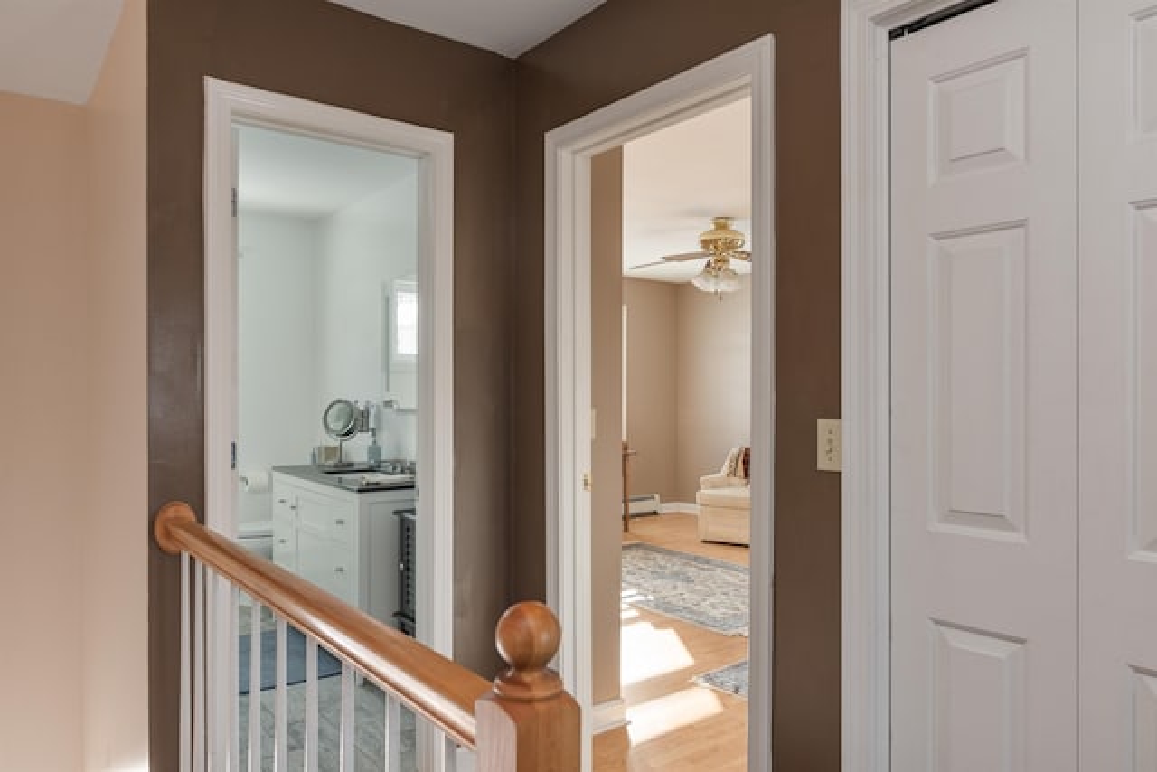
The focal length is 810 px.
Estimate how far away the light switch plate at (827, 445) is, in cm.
177.8
